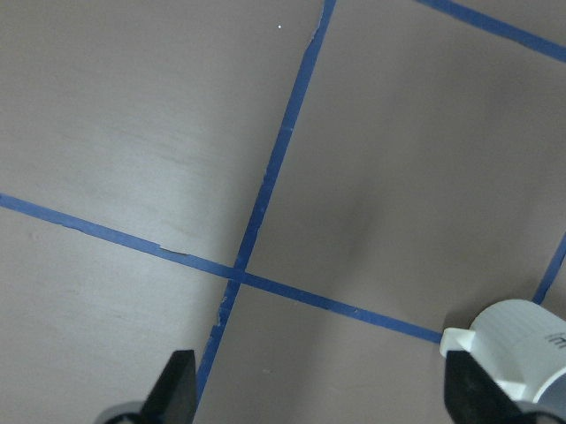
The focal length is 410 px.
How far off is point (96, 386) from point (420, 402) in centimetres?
30.2

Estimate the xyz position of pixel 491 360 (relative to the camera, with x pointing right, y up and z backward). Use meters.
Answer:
(0.158, -0.118, -0.325)

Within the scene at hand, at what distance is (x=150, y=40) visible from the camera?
0.306 metres

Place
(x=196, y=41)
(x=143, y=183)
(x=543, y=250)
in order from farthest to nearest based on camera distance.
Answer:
(x=543, y=250)
(x=143, y=183)
(x=196, y=41)

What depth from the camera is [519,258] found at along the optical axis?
0.359 meters

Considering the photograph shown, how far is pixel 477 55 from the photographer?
0.314 meters

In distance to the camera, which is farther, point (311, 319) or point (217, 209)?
point (311, 319)

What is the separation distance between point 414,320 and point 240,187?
0.194 m

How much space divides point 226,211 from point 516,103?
24.5 centimetres

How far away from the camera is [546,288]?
36.7 cm

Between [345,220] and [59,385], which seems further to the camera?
[59,385]

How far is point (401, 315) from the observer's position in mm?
369

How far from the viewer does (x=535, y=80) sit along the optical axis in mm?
320

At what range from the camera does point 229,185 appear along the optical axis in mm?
336

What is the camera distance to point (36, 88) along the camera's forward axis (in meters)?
0.313

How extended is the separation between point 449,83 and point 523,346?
207 mm

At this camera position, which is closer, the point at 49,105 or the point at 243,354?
the point at 49,105

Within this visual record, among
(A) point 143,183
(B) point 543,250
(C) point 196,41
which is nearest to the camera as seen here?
(C) point 196,41

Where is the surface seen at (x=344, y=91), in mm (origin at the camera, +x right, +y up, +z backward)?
(42, 92, -319)

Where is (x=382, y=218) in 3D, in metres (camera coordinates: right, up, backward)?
(0.077, -0.007, -0.346)

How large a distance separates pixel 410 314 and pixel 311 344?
3.65 inches

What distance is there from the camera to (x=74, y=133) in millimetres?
322

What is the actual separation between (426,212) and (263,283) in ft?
0.494
